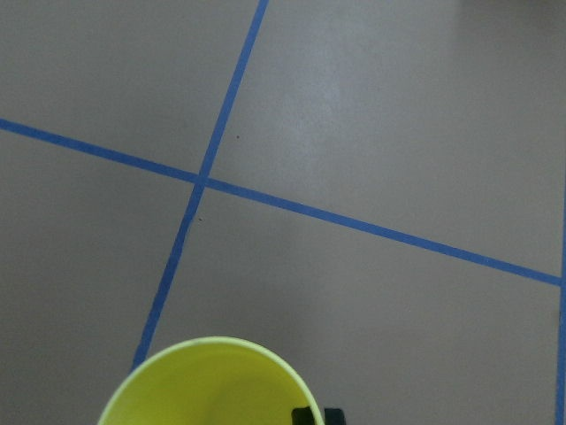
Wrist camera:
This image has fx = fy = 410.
Q1. What's the distance from my viewpoint to point (x=432, y=91)? A rough figure will do.
A1. Approx. 0.48 metres.

Q2. What's the distance from my viewpoint to point (x=398, y=394)? A rough figure will do.
A2. Approx. 0.38 metres.

Q3. What's the distance from my viewpoint to point (x=317, y=32)? A rough figure will do.
A3. Approx. 0.48 metres.

Q4. What's the distance from my viewpoint to point (x=425, y=267)? A rough figure will do.
A4. Approx. 0.42 metres.

Q5. What's the distance from my viewpoint to point (x=421, y=276)? A rough figure will do.
A5. Approx. 0.42 metres.

Q6. What's the distance from my viewpoint to point (x=156, y=221)? A rough figure will do.
A6. Approx. 0.39 metres.

